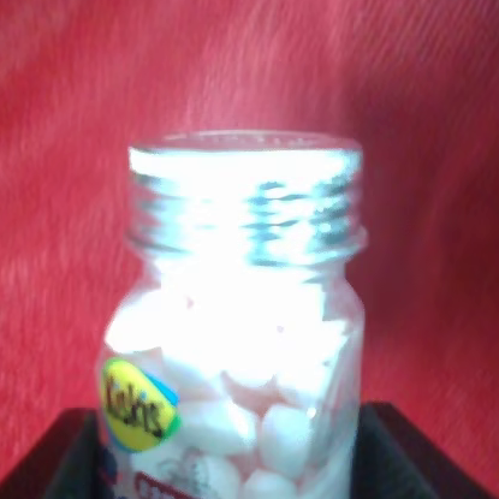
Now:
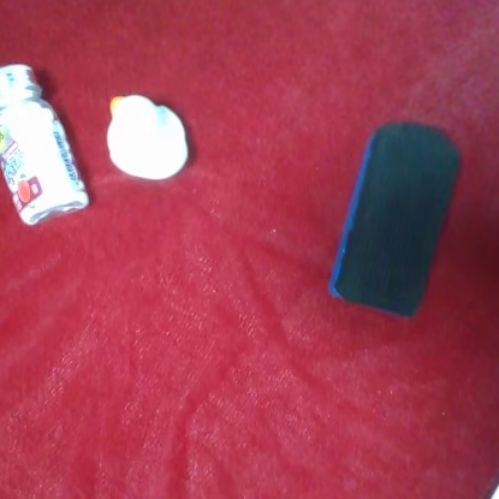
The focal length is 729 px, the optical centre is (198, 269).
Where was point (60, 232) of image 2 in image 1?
out of view
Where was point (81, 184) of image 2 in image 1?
out of view
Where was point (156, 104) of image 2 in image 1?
out of view
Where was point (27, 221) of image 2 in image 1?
out of view
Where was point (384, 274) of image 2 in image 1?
out of view
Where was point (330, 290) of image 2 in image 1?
out of view
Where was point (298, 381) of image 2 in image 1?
out of view
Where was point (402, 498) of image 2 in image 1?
out of view
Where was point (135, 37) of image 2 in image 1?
out of view
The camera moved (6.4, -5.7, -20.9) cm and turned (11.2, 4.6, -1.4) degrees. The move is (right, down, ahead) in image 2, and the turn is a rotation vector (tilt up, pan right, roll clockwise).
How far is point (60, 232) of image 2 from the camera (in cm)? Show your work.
Same point in image 1: out of view, so can't triangulate
Depth: about 44.3 cm
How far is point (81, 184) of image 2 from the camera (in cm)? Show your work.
Same point in image 1: out of view, so can't triangulate
Depth: about 43.3 cm
